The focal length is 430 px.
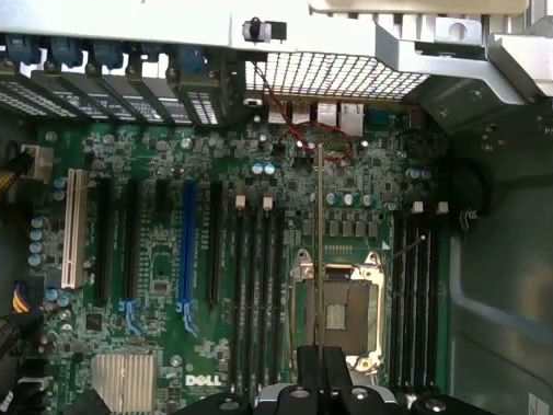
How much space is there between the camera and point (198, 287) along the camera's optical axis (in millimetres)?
333

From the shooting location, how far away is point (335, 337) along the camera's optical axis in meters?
0.337

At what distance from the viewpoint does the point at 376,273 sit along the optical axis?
13.46 inches

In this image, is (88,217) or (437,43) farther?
(88,217)

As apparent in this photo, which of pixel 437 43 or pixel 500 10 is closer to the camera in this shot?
pixel 437 43

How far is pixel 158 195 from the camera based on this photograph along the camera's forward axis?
0.331 m

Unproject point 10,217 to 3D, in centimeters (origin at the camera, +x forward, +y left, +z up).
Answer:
(30.6, 18.7, -0.7)

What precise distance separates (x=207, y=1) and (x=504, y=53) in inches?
9.73

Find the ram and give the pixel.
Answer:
(319,248)

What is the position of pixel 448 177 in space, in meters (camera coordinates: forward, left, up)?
(0.349, -0.141, 0.024)

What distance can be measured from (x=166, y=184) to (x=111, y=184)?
4.1 cm

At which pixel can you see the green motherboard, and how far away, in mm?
[157, 258], 333 mm

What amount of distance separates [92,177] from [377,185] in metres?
0.219

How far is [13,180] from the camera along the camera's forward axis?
265mm

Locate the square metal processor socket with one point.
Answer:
[342, 308]

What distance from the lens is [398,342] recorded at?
0.340 metres

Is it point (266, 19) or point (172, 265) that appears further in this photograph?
point (172, 265)

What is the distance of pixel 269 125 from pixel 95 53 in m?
0.150

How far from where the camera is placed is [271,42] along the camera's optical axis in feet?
0.620

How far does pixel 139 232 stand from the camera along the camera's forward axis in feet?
1.083
